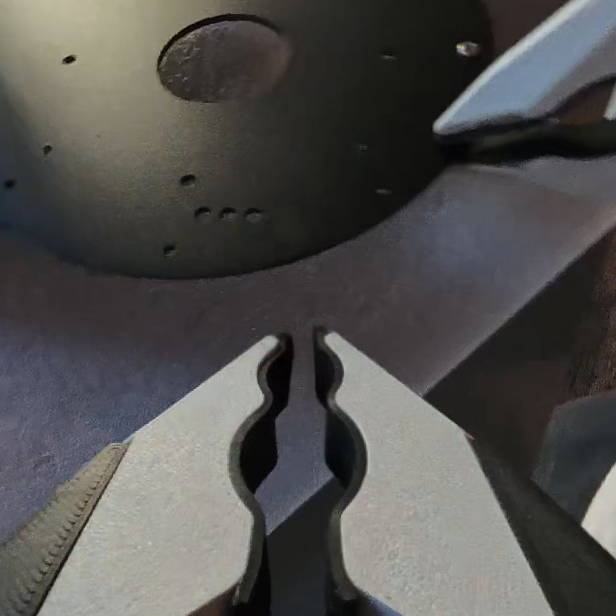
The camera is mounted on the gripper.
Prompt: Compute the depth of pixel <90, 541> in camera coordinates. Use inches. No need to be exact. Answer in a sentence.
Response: From where the picture was taken, pixel <90, 541> is about 3 in away.

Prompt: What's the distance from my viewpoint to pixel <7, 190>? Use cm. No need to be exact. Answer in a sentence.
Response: The camera is separated from pixel <7, 190> by 16 cm.

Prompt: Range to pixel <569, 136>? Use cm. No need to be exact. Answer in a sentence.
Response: In this image, the depth of pixel <569, 136> is roughly 14 cm.

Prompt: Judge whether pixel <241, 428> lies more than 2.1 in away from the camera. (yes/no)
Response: Yes

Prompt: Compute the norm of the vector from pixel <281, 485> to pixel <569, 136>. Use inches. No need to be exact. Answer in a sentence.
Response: The vector from pixel <281, 485> to pixel <569, 136> has a length of 5 in.

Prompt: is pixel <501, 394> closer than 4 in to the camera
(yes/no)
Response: No

